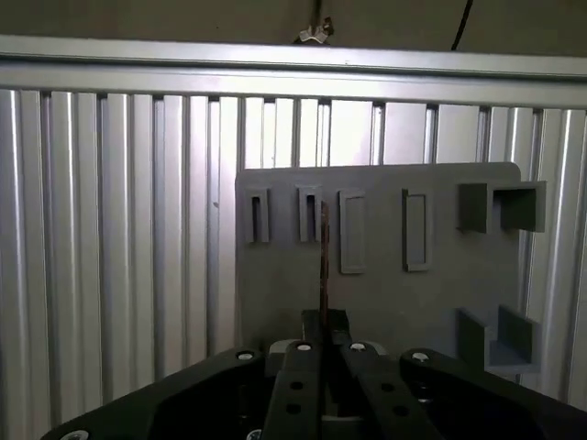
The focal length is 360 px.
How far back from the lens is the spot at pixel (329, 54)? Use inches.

approximately 10.0 inches

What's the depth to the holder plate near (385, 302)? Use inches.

approximately 10.4 inches

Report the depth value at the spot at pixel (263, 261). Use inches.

approximately 10.3 inches

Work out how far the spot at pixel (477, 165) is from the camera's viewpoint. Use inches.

approximately 10.3 inches

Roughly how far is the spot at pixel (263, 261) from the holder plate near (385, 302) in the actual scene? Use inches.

approximately 3.7 inches

